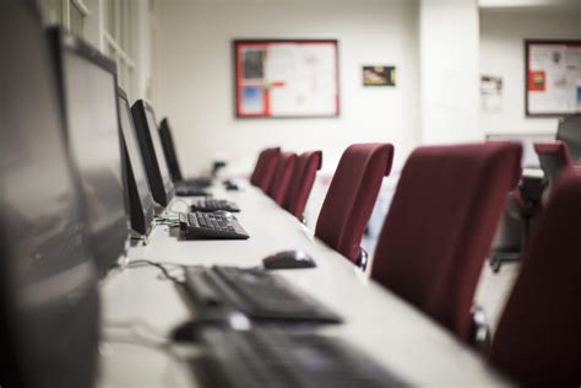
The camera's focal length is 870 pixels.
Measured in 3D, the distance from the computer mouse @ column 288, row 260 to the black keyboard @ column 253, row 295 is 40 centimeters.
Judging from the image, the computer mouse @ column 288, row 260 is about 11 centimeters long.
